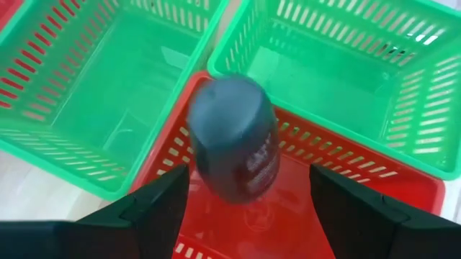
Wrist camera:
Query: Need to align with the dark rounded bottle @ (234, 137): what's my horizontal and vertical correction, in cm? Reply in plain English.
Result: In the wrist camera view, aligning the jaws with the dark rounded bottle @ (234, 137) takes a move of 0.9 cm to the left and 2.9 cm up.
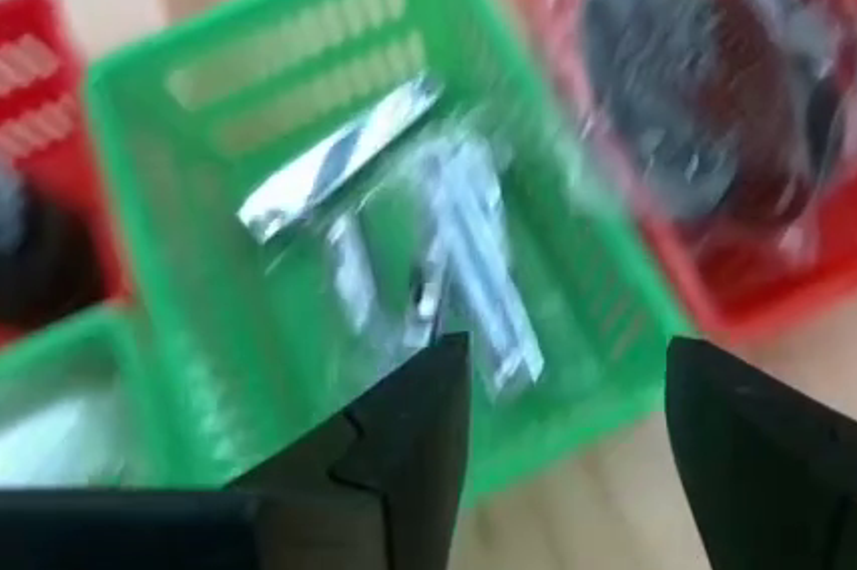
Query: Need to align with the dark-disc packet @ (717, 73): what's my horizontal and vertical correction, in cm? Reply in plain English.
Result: In the wrist camera view, aligning the jaws with the dark-disc packet @ (717, 73) takes a move of 4.7 cm to the right and 3.8 cm up.
